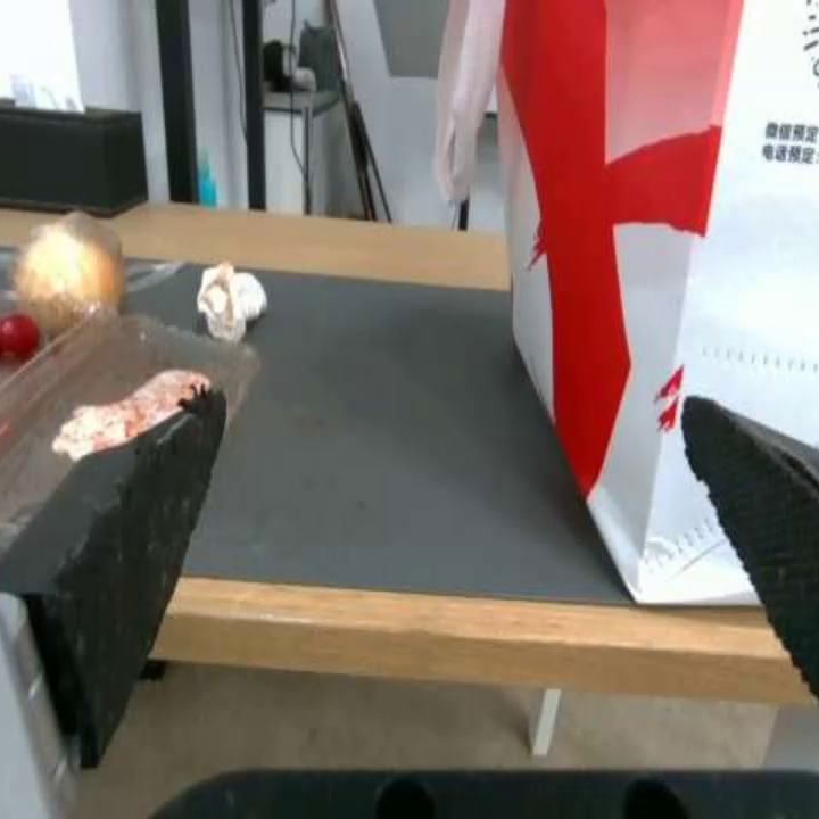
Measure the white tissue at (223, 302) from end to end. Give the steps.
Actual size: about 5.6 cm
Opposite edges: (206, 323), (249, 274)
Apparent size = sqrt((249 - 206)^2 + (323 - 274)^2) = 65 px
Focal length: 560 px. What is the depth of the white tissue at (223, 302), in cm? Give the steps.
Distance = focal length * actual size / apparent size = 560 * 5.6 / 65 = 48.2 cm
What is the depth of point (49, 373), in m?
0.343
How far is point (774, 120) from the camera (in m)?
0.202
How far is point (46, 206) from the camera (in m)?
0.734
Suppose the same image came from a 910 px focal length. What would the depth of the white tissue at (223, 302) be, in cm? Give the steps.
Distance = focal length * actual size / apparent size = 910 * 5.6 / 65 = 78.4 cm
